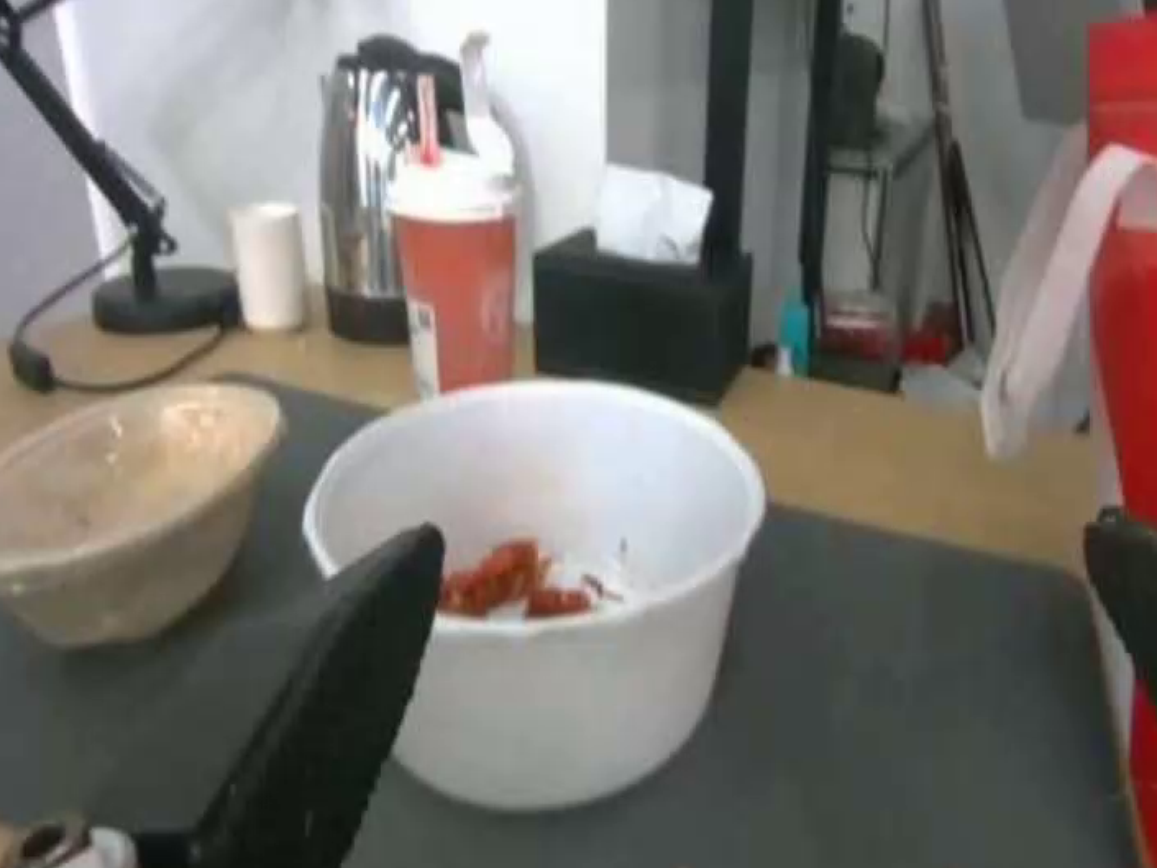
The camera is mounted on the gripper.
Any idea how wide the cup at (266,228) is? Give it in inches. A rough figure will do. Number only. 3
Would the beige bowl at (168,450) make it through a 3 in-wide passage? Nope.
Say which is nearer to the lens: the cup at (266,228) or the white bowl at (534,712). white bowl
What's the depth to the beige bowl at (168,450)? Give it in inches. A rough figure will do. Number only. 21
